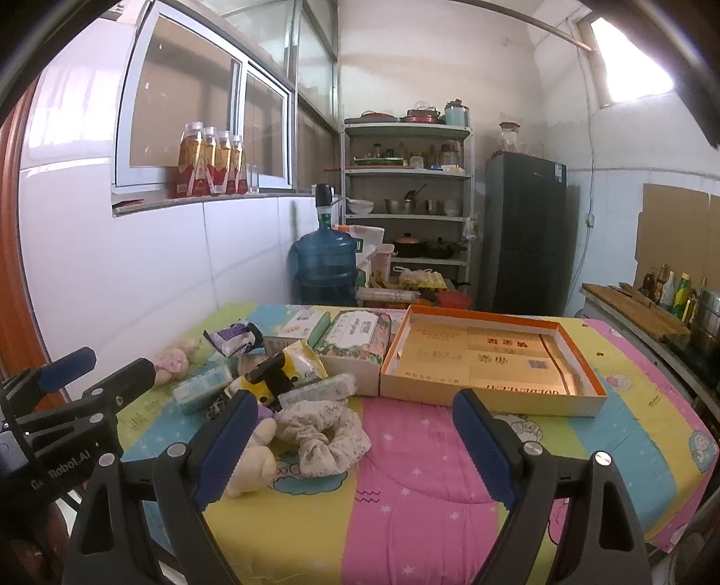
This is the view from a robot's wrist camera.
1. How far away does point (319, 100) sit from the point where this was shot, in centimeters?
161.1 centimeters.
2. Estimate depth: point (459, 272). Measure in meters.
It's about 2.164 meters away.
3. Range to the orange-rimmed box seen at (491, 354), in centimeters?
I'd say 38.8 centimeters.
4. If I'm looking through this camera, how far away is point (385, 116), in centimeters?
Approximately 172.3 centimeters.
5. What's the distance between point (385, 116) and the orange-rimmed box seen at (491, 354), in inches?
I get 81.5 inches.
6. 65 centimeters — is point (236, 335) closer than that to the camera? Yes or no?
yes
